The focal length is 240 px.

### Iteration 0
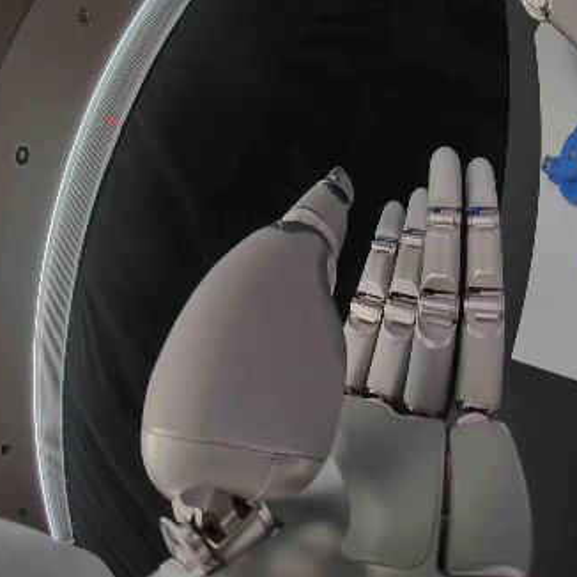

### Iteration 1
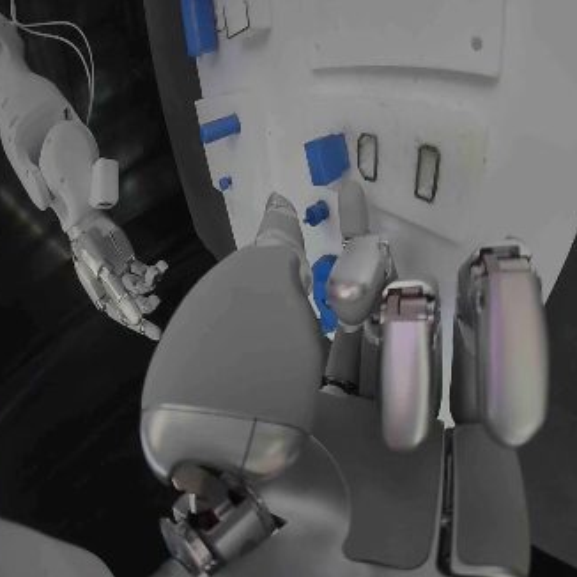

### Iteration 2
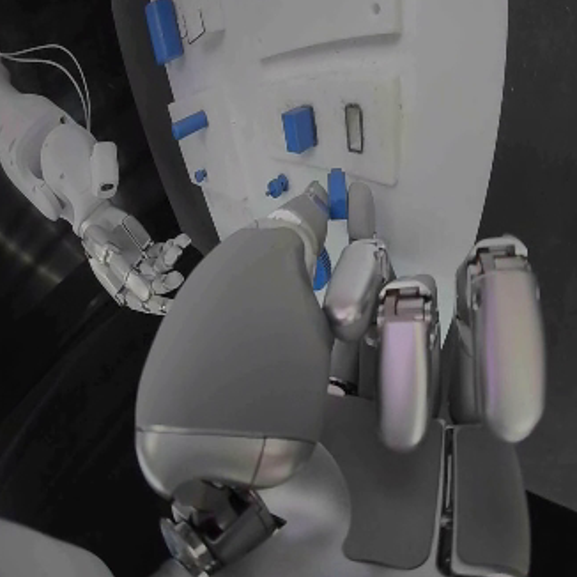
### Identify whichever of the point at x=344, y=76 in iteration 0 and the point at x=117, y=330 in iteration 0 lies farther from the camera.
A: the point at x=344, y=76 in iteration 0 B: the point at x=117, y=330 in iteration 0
B

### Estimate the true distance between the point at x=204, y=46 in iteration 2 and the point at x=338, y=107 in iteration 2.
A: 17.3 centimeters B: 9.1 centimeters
A

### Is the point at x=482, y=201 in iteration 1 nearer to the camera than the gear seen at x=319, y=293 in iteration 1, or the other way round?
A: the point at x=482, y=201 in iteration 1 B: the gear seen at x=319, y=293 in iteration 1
A

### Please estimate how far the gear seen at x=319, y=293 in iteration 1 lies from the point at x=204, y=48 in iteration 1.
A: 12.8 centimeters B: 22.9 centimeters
B

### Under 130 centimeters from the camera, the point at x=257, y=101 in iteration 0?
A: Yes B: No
A

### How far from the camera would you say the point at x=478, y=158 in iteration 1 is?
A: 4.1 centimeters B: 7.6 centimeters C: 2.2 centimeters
B

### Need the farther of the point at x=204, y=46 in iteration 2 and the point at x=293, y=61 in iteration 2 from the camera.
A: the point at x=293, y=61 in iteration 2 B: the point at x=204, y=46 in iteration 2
B

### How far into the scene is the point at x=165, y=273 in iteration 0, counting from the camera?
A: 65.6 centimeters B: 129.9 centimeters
A

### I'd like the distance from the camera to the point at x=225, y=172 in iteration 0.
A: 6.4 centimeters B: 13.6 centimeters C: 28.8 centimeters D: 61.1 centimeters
D

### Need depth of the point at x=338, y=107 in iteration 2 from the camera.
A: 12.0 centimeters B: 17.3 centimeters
A

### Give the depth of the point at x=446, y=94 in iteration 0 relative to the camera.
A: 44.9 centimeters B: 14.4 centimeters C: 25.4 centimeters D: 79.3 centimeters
A

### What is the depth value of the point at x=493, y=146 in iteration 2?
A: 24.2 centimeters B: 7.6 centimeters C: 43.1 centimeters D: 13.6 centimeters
B

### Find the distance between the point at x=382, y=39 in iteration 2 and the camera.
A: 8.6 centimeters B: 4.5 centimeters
A

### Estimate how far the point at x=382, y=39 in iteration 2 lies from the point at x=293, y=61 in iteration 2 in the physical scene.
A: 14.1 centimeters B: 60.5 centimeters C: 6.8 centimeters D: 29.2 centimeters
C

